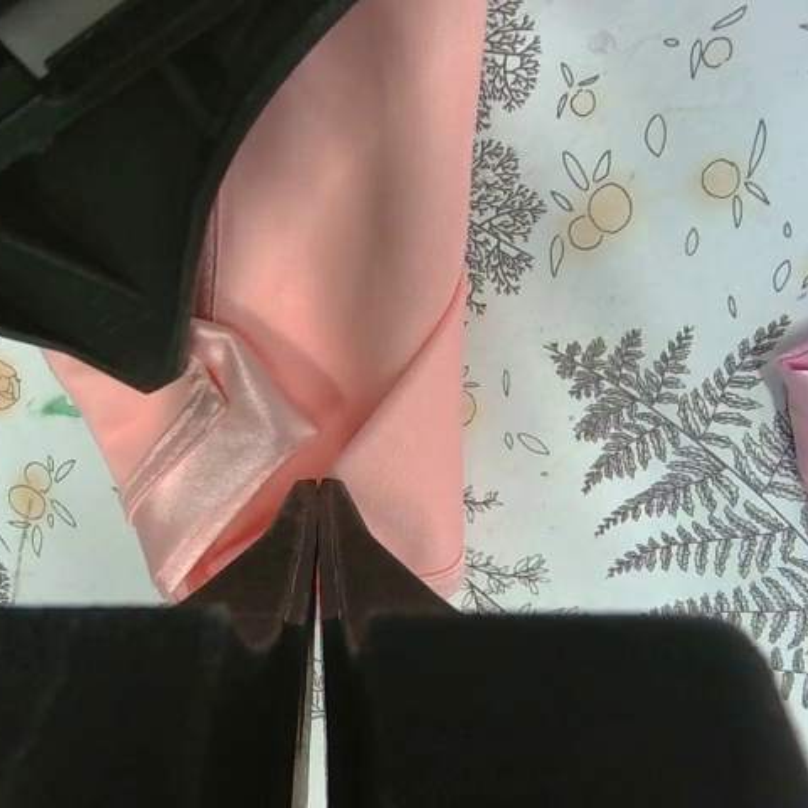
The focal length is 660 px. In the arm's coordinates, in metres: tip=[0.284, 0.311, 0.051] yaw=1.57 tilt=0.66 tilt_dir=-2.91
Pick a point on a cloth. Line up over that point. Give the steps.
Cloth: pixel (327, 352)
Where the gripper would land: (333, 470)
Gap right in the picture ≈ -0.003 m
Gap up in the picture ≈ 0.029 m
Picture right, in the arm's axes = (cos(yaw), sin(yaw)) = (cos(1.57), sin(1.57)) = (0.001, 1.000)
Picture up, in the arm's axes = (-sin(yaw), cos(yaw)) = (-1.000, 0.001)
Move = gap right * picture right + gap up * picture up = -0.003 * (0.001, 1.000) + 0.029 * (-1.000, 0.001) = (-0.029, -0.003) m
New position = tip + move = (0.284, 0.311) + (-0.029, -0.003) = (0.255, 0.308) m
Length of the move = sqrt((-0.029)^2 + (-0.003)^2) = 0.029 m
Lined up before the move (within 0.02 m)? 0.029 >= 0.02, so no
